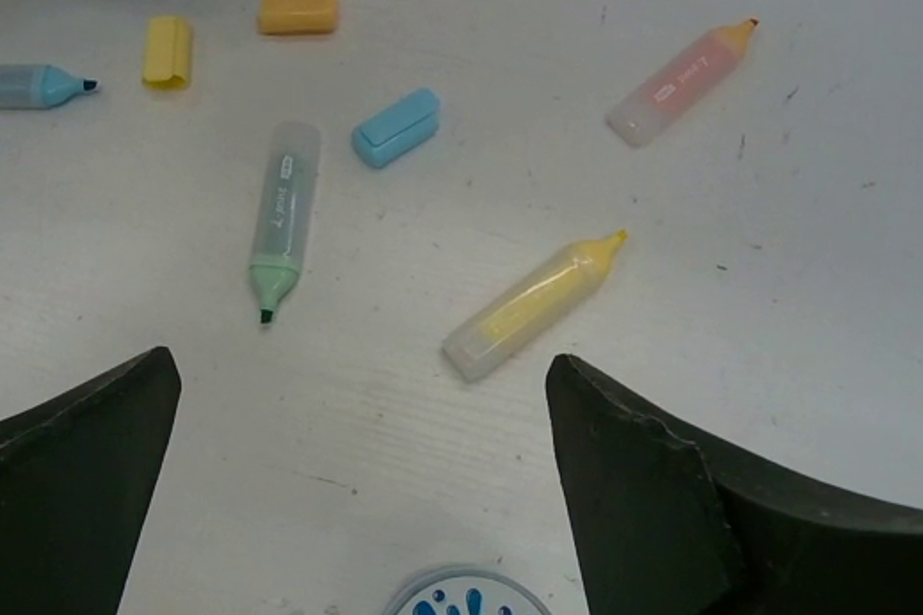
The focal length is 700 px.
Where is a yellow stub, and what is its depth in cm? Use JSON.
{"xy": [288, 11], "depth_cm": 36.6}
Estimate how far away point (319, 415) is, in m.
0.312
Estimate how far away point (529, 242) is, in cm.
33.7
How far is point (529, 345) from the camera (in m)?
0.321
